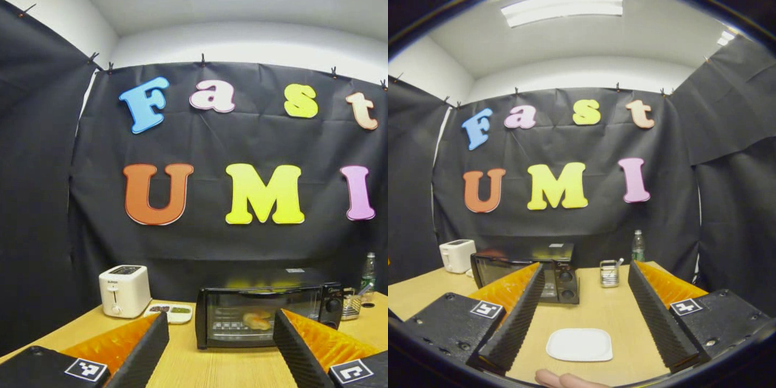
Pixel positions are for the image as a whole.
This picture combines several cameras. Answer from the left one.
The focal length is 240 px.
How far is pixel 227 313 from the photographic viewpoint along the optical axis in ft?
1.396

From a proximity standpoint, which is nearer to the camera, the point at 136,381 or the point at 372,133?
the point at 136,381

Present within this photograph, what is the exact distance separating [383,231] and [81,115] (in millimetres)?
1567

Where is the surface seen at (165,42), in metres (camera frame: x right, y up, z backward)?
(-0.230, 1.150, -1.267)

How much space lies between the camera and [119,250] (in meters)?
0.925

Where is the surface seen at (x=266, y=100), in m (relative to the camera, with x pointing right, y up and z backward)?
(0.345, 0.544, -1.064)

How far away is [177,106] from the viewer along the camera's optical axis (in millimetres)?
1094

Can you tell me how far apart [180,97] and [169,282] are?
98.2 cm

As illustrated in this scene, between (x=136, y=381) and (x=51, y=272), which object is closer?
(x=136, y=381)

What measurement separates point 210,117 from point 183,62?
1.542 ft

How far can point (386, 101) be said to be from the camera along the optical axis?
935 millimetres

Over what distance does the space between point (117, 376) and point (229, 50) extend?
158.3 centimetres

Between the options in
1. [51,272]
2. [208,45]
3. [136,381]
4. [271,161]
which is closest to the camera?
[136,381]

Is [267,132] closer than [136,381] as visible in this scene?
No

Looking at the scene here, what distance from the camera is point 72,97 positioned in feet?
3.121

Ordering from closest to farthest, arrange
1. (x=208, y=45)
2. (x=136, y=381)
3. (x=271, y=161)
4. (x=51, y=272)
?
1. (x=136, y=381)
2. (x=51, y=272)
3. (x=271, y=161)
4. (x=208, y=45)

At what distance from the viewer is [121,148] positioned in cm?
104.8

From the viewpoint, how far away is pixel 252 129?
1.027m

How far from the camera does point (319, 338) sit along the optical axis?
0.287 feet

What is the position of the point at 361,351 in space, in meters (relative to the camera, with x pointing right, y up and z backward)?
(0.073, -0.080, -0.062)

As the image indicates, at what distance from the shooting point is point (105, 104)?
1.092m

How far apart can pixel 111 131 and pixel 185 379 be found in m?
1.113

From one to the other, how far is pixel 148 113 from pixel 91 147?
0.327m
